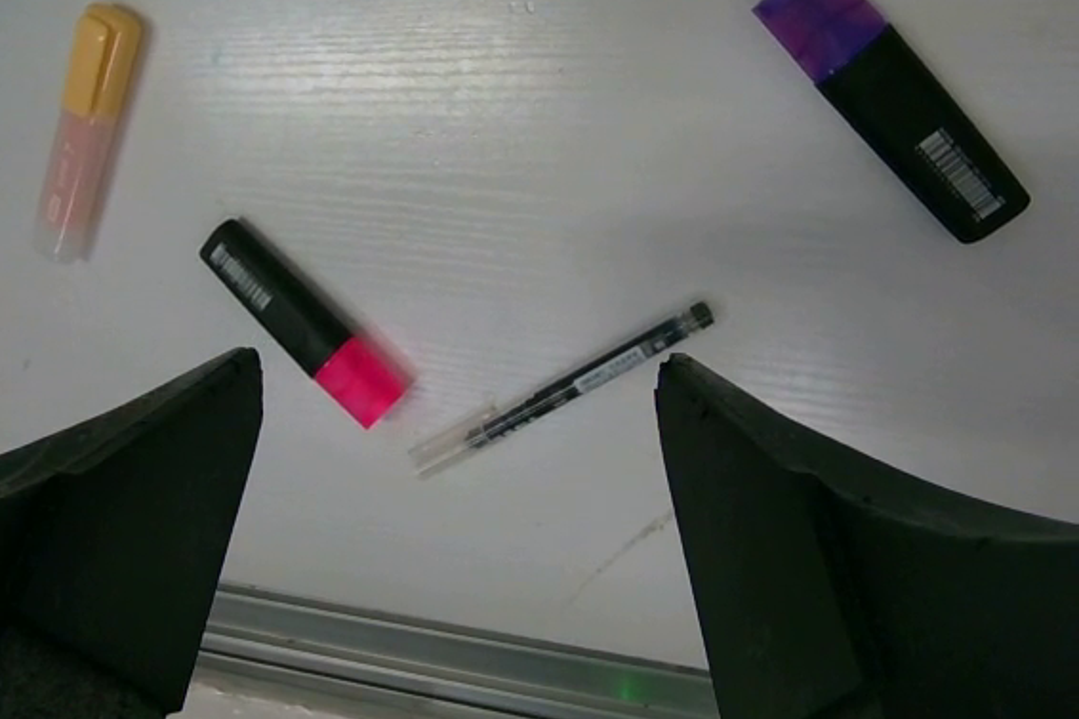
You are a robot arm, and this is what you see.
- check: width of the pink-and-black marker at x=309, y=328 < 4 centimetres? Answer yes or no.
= yes
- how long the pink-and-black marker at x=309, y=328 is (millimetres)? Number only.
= 104
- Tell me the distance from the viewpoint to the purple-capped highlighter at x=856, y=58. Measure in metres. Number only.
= 0.231
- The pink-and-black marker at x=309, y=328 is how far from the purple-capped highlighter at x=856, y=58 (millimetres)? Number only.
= 223
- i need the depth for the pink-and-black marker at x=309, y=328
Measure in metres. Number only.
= 0.310
